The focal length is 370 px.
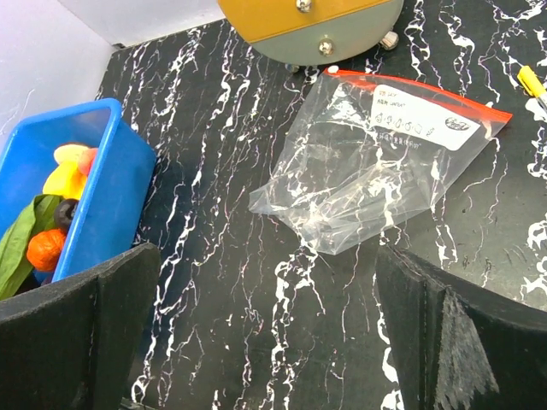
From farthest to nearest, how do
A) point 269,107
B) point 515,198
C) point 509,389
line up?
point 269,107 > point 515,198 > point 509,389

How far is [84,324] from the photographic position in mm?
89

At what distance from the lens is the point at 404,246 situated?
0.418 m

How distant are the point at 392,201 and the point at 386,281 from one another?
33.2 centimetres

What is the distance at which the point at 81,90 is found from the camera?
2.886ft

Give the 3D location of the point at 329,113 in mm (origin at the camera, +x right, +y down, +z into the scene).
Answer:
(82, -133, 537)

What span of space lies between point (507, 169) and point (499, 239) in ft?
0.264

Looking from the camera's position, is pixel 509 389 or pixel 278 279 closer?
pixel 509 389

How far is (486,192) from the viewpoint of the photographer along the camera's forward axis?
396 mm

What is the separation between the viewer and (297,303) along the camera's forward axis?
0.455 m

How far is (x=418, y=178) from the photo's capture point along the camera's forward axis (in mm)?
438

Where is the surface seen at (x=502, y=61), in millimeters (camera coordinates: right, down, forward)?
(281, -176, 441)

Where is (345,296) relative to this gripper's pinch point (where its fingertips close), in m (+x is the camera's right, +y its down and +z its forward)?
(0.087, 0.088, 0.279)

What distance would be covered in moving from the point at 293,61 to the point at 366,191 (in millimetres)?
233

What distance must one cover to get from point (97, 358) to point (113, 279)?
2.4cm

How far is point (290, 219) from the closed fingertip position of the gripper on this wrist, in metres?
0.354

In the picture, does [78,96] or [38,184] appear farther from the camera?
[78,96]

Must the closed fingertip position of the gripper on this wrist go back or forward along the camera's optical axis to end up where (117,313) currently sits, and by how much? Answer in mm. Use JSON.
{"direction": "back", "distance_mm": 43}

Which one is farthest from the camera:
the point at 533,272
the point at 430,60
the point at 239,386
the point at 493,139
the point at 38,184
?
the point at 38,184

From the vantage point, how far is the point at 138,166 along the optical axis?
0.627 metres

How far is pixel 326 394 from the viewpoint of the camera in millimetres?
400

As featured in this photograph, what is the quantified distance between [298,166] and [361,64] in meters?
0.179

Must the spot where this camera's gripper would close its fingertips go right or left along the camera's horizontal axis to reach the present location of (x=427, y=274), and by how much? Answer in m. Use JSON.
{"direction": "right", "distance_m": 0.046}

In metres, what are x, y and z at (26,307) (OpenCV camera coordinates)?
(-0.053, 0.022, 0.081)

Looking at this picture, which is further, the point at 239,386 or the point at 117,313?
the point at 239,386

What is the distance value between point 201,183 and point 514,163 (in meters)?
0.438

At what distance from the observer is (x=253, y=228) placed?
1.730ft
